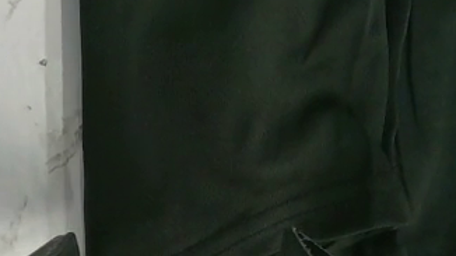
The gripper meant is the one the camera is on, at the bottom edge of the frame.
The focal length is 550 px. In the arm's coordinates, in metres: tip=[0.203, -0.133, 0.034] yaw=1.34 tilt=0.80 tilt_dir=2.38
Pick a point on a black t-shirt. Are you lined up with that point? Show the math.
Black t-shirt: pixel (329, 27)
Going straight down, the gripper lands at: (144, 227)
Error right in the image ~ 0.069 m
Error up in the image ~ 0.061 m
Image right, in the arm's axes = (cos(yaw), sin(yaw)) = (cos(1.34), sin(1.34)) = (0.229, 0.973)
Image up, in the arm's axes = (-sin(yaw), cos(yaw)) = (-0.973, 0.229)
Move = error right * image right + error up * image up = 0.069 * (0.229, 0.973) + 0.061 * (-0.973, 0.229) = (-0.044, 0.081) m
Goal = tip + move = (0.203, -0.133) + (-0.044, 0.081) = (0.159, -0.052) m
Distance to move = sqrt((-0.044)**2 + 0.081**2) = 0.092 m
Lined up (within 0.02 m)? 0.092 >= 0.02, so no
